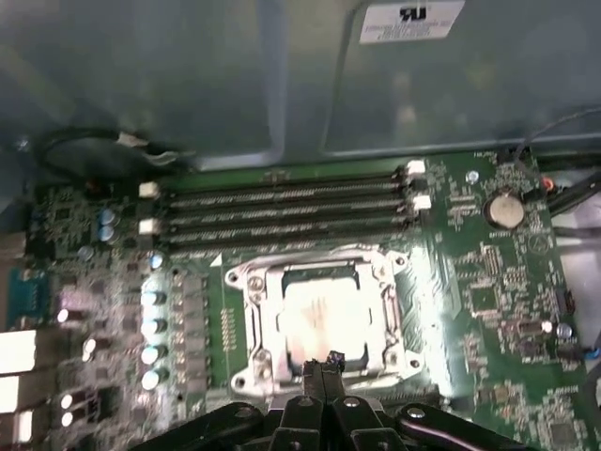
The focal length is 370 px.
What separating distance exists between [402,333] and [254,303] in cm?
8.3

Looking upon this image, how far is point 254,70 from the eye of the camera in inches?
5.45

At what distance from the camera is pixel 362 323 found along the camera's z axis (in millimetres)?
201

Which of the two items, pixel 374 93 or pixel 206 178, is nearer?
pixel 374 93

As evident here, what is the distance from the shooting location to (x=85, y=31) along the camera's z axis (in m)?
0.11

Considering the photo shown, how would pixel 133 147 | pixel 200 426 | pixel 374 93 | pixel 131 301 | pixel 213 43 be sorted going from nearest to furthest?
pixel 200 426, pixel 213 43, pixel 374 93, pixel 133 147, pixel 131 301

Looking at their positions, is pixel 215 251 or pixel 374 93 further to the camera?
pixel 215 251

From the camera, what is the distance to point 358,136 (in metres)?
0.20

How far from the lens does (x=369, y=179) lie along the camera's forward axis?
0.22 m

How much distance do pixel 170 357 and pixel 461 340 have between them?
0.530 ft

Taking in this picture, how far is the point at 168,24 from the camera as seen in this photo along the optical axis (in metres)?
0.11

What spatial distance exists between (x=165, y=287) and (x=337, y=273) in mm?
97

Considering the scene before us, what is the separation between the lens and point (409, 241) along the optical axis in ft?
0.72

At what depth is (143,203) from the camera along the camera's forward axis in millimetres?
202

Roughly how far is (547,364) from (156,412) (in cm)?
21.7

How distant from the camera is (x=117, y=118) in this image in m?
0.16

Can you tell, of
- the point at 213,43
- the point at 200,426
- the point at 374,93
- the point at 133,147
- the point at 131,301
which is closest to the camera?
the point at 200,426

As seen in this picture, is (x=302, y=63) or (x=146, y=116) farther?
(x=146, y=116)

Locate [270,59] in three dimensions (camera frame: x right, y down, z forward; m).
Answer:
(-0.010, -0.061, 0.133)

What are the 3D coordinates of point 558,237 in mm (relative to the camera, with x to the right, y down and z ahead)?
(168, 4, 239)

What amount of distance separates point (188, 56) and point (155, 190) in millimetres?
93

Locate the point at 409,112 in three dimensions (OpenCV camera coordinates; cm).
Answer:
(5.4, -5.7, 18.0)

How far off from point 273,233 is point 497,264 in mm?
133
